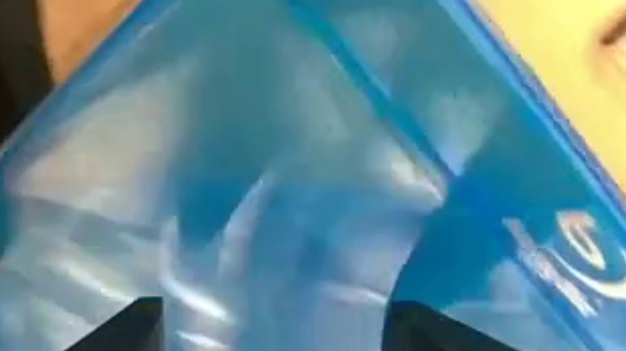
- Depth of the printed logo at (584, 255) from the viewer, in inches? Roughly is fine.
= 4
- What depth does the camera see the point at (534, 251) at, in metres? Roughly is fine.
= 0.11
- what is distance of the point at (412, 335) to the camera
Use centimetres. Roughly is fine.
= 10
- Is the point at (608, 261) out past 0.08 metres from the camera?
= yes
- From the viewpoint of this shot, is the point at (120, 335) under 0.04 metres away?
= no
